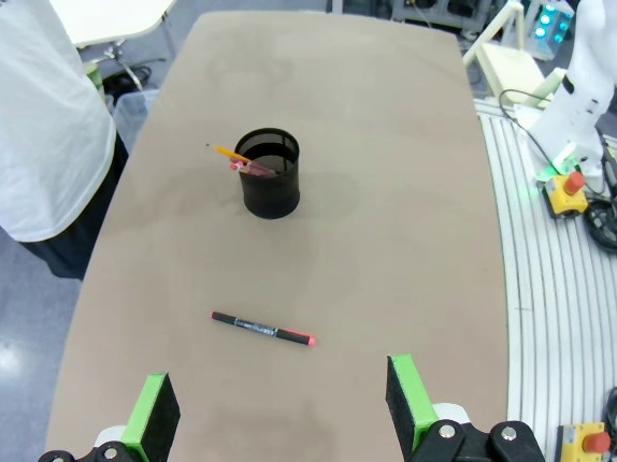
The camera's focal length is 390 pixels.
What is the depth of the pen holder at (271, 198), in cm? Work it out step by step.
Actual size ~ 12.4 cm
Edges: (263, 129), (279, 217)
Apparent size = sqrt((279 - 263)**2 + (217 - 129)**2) = 89 px
Depth = focal length * actual size / apparent size = 390 * 12.4 / 89 = 54.3 cm
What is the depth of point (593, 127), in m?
0.590
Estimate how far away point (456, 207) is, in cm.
54.2
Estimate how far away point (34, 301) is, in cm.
154.8
